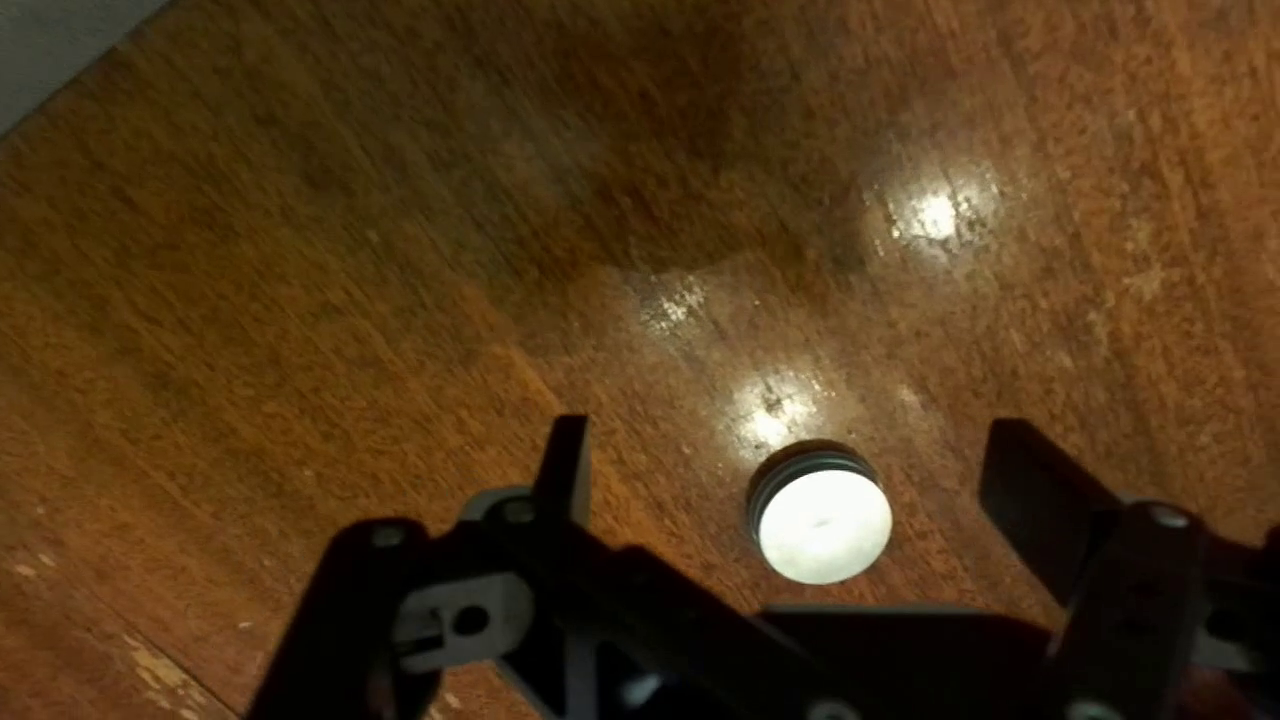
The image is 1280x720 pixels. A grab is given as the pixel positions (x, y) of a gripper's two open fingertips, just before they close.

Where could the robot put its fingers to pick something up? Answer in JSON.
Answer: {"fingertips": [[721, 553], [913, 466]]}

